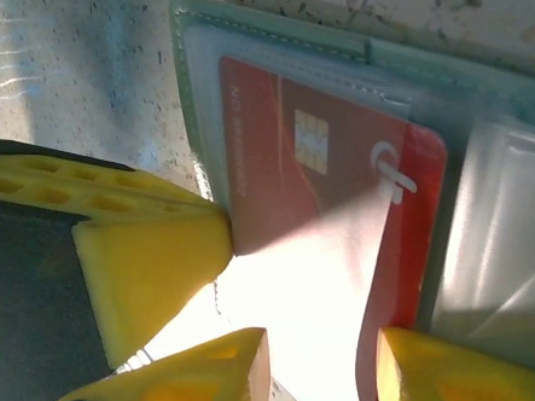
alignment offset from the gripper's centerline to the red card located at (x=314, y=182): left 0.1 inches and up 1.2 inches
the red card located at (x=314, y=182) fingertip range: 1.3 inches
